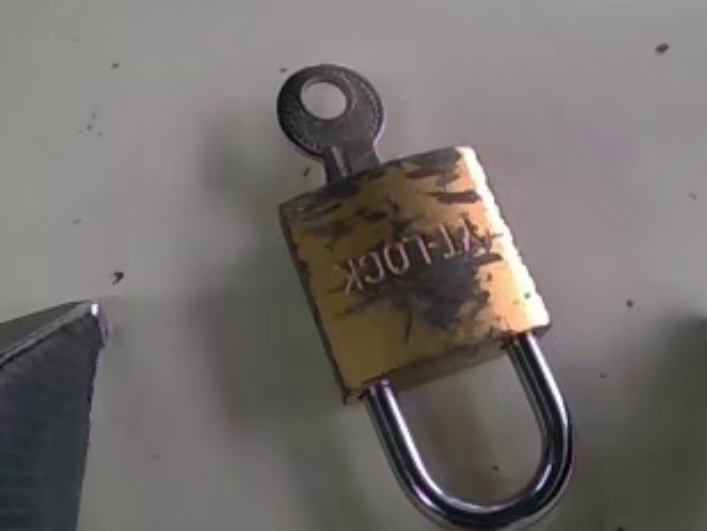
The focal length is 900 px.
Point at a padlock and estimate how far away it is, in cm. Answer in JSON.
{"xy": [412, 271], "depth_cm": 9.7}
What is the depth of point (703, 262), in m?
0.109
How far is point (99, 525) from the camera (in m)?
0.097
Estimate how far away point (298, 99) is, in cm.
11.0
